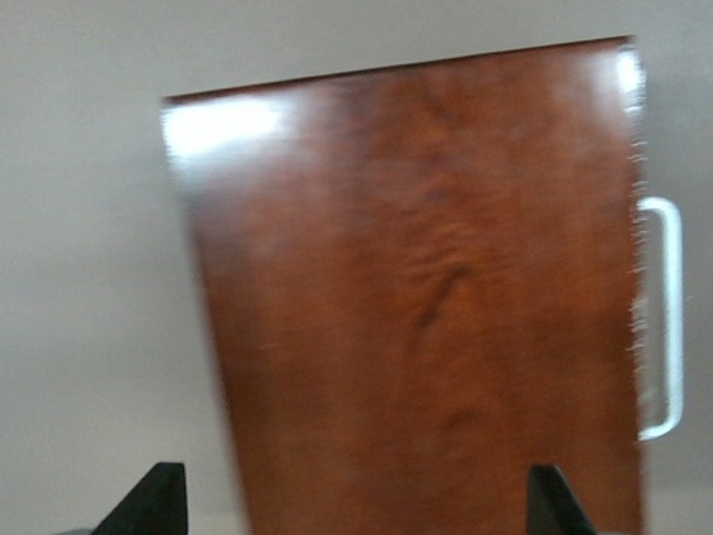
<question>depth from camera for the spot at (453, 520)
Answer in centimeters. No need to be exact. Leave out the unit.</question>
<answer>36</answer>
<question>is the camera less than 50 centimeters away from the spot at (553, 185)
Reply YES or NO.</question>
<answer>YES</answer>
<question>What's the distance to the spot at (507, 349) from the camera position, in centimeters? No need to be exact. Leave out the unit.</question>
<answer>33</answer>
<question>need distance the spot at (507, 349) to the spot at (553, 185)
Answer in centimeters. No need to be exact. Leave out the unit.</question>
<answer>10</answer>
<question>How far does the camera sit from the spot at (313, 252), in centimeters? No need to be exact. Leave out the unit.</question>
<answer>34</answer>
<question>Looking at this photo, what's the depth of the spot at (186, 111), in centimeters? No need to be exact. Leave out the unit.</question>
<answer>34</answer>
